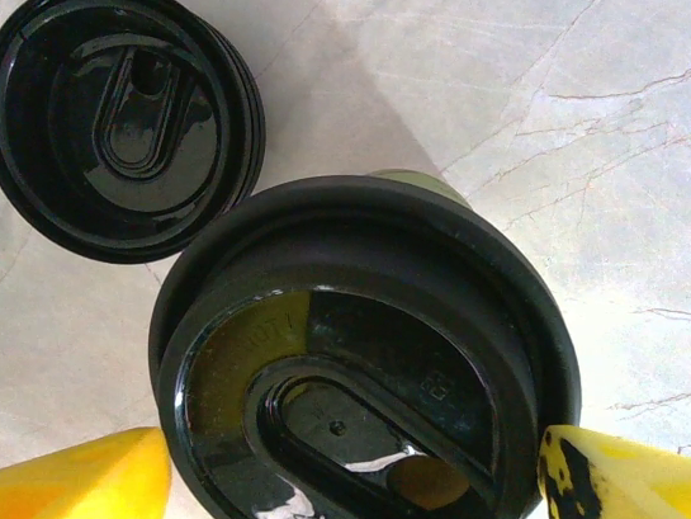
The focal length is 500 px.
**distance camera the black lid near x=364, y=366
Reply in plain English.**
I'd say 8.9 cm.

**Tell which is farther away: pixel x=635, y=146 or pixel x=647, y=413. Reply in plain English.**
Pixel x=647, y=413, I'd say.

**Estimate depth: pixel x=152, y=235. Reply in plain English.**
17.3 cm, roughly.

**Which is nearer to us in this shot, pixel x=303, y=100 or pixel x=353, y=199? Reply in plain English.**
Pixel x=353, y=199, it seems.

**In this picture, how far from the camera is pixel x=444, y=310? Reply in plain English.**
I'd say 7.9 cm.

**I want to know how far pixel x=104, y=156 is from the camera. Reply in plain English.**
Somewhere near 18.3 cm.

